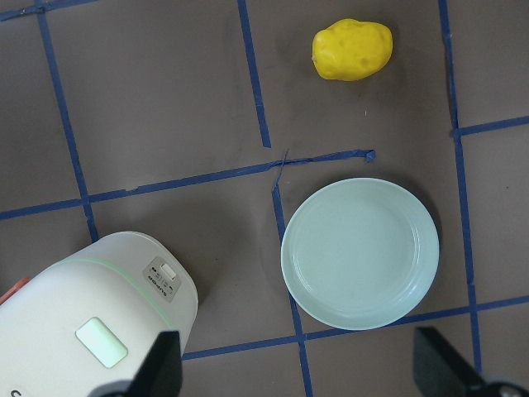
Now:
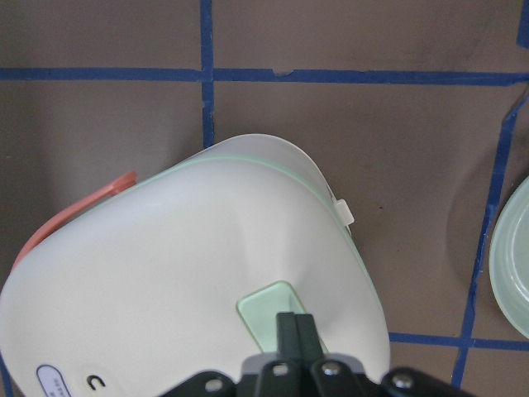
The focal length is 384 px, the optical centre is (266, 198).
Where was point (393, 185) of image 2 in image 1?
[219, 243]
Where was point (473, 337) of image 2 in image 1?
[303, 332]
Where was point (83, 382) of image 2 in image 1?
[10, 396]
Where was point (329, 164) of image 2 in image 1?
[175, 239]
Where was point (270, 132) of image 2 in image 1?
[133, 227]
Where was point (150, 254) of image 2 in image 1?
[30, 318]
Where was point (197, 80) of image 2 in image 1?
[80, 204]
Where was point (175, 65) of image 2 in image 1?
[64, 198]
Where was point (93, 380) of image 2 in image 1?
[15, 394]
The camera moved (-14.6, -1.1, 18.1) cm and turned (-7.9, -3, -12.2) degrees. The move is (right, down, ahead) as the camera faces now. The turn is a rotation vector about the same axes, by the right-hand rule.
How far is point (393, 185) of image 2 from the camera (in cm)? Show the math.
In image 1: (219, 243)
Lens distortion: small
With the camera's turn undone = (219, 243) rotated by (7.9, 3, 12.2) degrees = (237, 181)
Parallax in x = 237 − 393 = -156 px
Pixels from centre = 237 − 266 = -29 px
Depth = (focal length × move right − pixels from centre × move ahead) ÷ parallax = (384 × (-14.6) − (-29) × 18.1) ÷ (-156) = (-5606.4 − (-524.9)) ÷ (-156) = -5081.5 ÷ (-156) = 32.6 cm
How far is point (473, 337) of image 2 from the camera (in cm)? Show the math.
In image 1: (303, 332)
Lens distortion: small
With the camera's turn undone = (303, 332) rotated by (7.9, 3, 12.2) degrees = (299, 282)
Parallax in x = 299 − 473 = -174 px
Pixels from centre = 299 − 266 = 33 px
Depth = (focal length × move right − pixels from centre × move ahead) ÷ parallax = (384 × (-14.6) − 33 × 18.1) ÷ (-174) = (-5606.4 − 597.3) ÷ (-174) = -6203.7 ÷ (-174) = 35.7 cm
